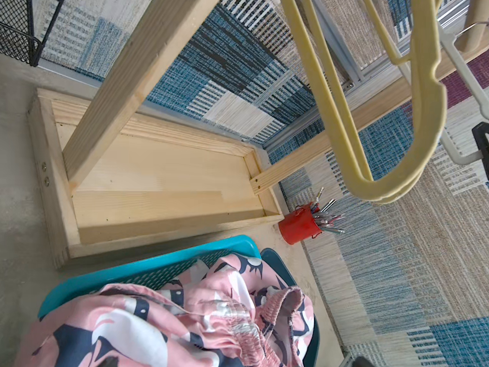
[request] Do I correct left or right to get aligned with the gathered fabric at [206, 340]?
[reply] Left.
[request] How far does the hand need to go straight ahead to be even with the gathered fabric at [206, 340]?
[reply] Roughly 0.097 metres.
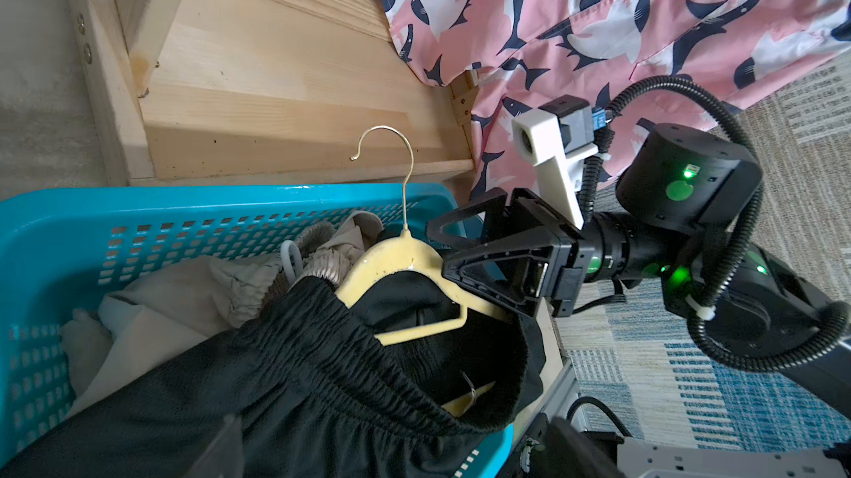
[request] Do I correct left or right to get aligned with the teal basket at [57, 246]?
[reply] Left.
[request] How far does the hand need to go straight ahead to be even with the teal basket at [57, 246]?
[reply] Roughly 0.064 metres.
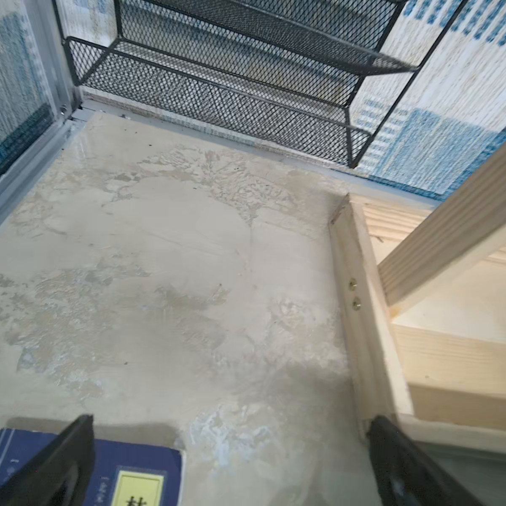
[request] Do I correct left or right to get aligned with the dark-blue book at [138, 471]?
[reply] Left.
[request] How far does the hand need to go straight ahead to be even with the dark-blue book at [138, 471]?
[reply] Roughly 0.043 metres.
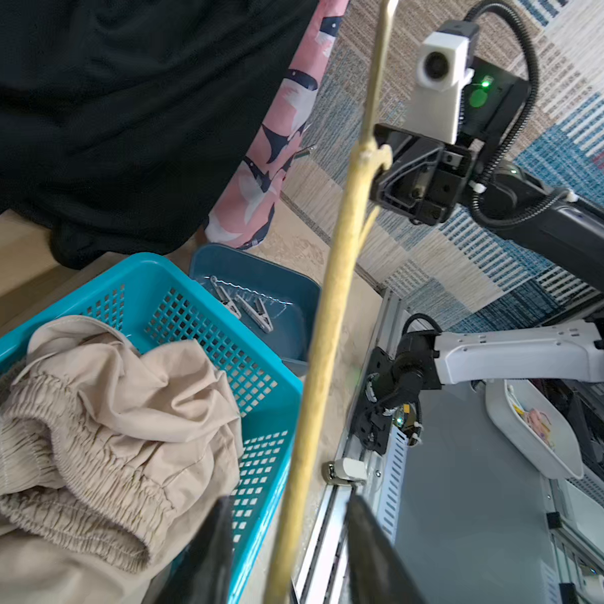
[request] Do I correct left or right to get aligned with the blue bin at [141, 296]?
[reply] Left.
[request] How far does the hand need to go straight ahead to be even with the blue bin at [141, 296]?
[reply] Roughly 0.269 metres.
